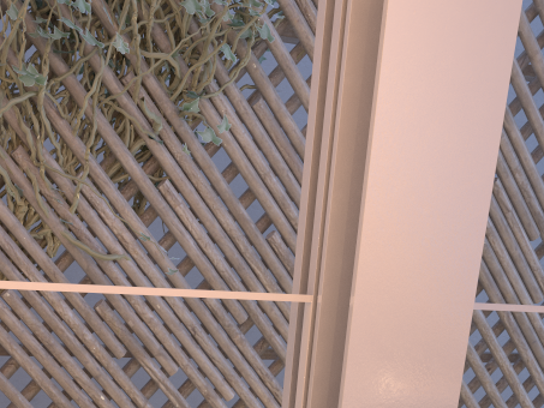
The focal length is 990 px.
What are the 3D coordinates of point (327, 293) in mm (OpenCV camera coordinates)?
(65, 92, 1221)

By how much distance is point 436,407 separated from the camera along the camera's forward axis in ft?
3.89

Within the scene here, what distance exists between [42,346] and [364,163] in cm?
164

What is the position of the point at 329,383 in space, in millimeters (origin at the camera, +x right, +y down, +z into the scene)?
(73, 191, 1220)

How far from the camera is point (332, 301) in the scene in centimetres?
122

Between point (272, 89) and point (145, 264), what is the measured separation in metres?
0.53

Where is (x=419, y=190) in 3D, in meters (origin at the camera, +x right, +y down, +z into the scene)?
(0.15, -0.01, 1.18)

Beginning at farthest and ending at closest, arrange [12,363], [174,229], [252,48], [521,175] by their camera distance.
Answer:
1. [521,175]
2. [252,48]
3. [174,229]
4. [12,363]

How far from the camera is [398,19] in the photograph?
3.82 ft

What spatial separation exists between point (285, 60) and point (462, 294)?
1.78 metres

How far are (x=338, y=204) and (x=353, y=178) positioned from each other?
31 millimetres

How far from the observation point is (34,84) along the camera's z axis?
8.42 ft

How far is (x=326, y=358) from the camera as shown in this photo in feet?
4.00

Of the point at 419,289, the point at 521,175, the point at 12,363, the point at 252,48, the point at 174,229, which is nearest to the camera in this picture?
the point at 419,289

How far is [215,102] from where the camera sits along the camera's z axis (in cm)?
283

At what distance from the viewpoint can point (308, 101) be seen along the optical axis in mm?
2951

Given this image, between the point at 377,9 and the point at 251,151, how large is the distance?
1.63 metres

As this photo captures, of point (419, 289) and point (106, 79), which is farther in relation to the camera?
point (106, 79)

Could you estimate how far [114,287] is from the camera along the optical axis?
1.14 m

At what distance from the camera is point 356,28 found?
4.05 feet

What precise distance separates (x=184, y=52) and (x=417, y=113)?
5.55ft

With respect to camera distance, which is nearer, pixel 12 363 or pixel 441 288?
pixel 441 288

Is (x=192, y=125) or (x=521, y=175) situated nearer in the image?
(x=192, y=125)
